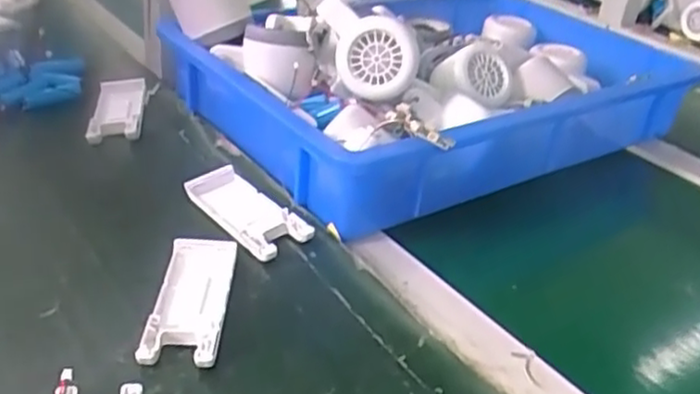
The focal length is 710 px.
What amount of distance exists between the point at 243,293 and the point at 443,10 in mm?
507

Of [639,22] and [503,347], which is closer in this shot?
[503,347]

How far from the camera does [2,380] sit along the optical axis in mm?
351

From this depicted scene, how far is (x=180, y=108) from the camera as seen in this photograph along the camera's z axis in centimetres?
59.1

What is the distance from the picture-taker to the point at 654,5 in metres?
1.067

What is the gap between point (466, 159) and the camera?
1.649 feet

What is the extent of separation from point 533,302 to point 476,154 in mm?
328

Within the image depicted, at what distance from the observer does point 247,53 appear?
56.6 centimetres

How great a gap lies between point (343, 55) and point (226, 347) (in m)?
0.228

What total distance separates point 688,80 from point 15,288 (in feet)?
1.878

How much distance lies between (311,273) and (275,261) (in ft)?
0.081

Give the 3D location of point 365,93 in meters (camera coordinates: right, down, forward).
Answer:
(0.011, -0.073, 0.498)

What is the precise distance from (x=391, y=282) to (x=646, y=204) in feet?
1.255

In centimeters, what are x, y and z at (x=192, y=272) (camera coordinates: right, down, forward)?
(-9.6, 4.6, 43.1)

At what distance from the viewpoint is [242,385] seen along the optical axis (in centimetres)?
36.7

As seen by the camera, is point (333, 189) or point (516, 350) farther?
point (333, 189)

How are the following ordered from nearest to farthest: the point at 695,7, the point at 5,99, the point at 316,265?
the point at 316,265, the point at 5,99, the point at 695,7

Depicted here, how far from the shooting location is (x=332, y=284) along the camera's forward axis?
0.441 meters

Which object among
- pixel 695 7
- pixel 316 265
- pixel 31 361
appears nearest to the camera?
pixel 31 361

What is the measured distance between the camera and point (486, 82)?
58.2 centimetres

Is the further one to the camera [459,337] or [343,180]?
[343,180]

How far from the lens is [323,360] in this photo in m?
0.384

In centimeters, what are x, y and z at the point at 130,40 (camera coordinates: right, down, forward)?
(-24.5, -17.5, 78.7)
